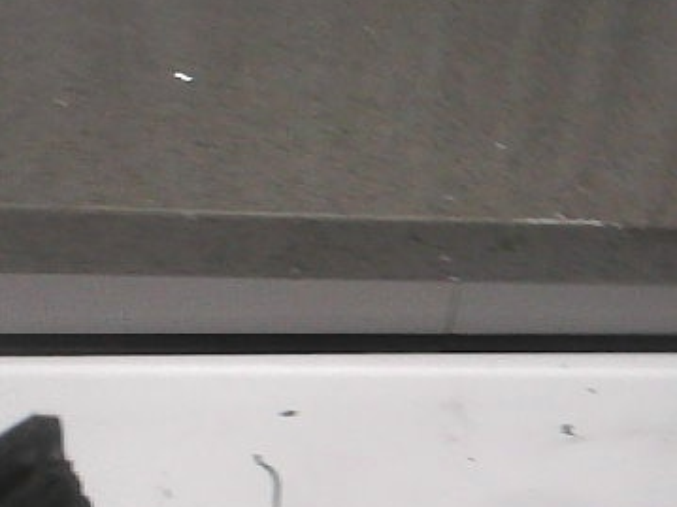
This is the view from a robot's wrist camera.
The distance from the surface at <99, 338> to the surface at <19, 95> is 153 mm.
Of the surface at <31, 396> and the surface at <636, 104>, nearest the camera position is the surface at <31, 396>.
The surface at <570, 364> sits 521 mm from the camera.
